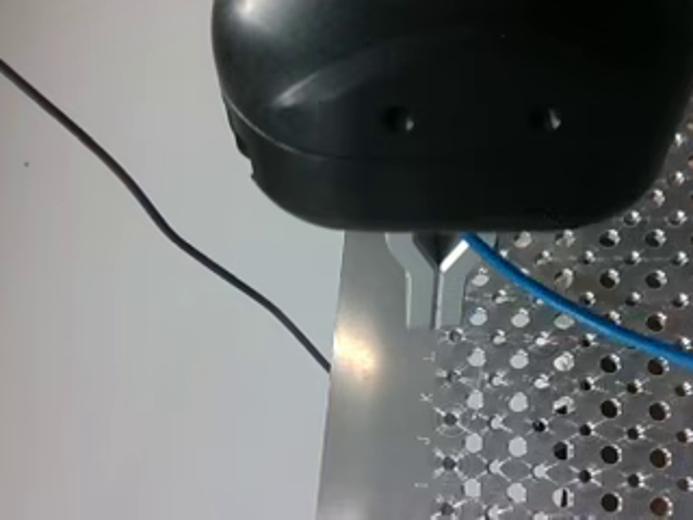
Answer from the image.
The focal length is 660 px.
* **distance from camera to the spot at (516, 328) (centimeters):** 31
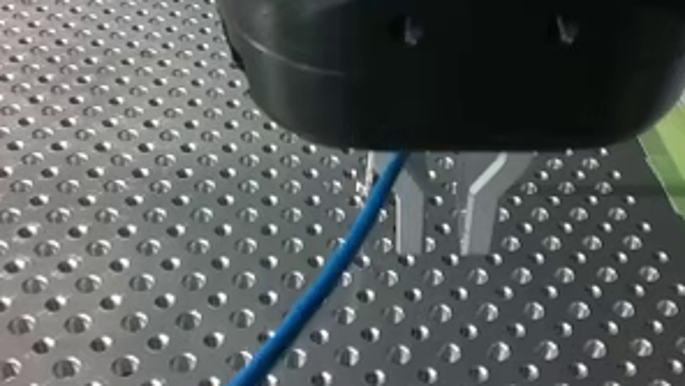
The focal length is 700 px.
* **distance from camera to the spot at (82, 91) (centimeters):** 39
